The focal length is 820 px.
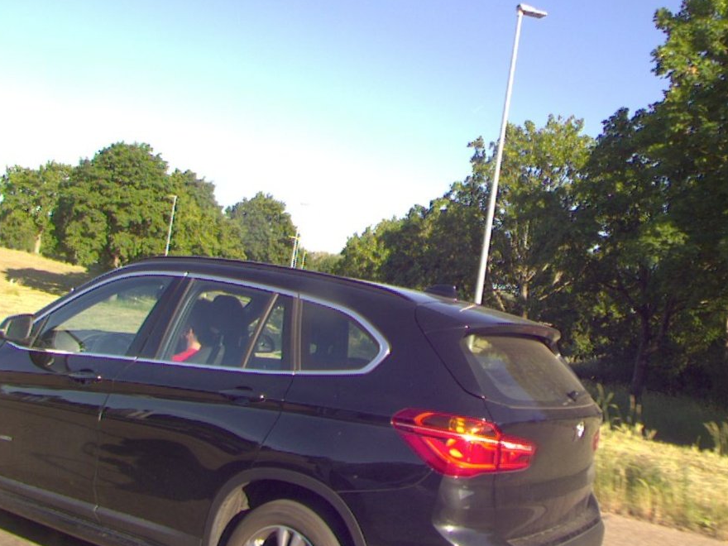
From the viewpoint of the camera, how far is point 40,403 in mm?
4166

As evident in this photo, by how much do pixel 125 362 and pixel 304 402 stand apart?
44.3 inches

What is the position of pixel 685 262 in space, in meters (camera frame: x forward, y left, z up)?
(21.92, -8.83, 0.28)

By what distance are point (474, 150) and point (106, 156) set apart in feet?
131

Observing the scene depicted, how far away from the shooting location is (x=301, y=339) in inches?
153

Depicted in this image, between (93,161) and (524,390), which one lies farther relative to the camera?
(93,161)

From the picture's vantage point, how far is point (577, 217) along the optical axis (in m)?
28.0

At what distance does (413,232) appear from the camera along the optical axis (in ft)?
175

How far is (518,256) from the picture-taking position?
1678 inches

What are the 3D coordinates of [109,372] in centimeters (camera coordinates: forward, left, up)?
(409, 125, -48)

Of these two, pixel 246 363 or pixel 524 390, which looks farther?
pixel 246 363

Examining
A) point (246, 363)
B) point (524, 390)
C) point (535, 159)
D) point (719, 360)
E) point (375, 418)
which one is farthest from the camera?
point (535, 159)

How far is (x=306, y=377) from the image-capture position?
142 inches

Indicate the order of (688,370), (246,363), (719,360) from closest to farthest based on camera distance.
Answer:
(246,363) < (719,360) < (688,370)

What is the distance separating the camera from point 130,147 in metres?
73.9

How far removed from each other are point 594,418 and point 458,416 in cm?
53

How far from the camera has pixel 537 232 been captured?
33196 millimetres

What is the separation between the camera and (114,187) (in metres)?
71.6

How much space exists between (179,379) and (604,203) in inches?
1018

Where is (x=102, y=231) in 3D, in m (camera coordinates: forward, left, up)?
(71.87, 22.25, 3.41)

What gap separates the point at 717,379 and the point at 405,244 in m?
22.8

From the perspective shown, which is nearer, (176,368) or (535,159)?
(176,368)

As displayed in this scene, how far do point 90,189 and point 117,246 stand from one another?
5.76 meters
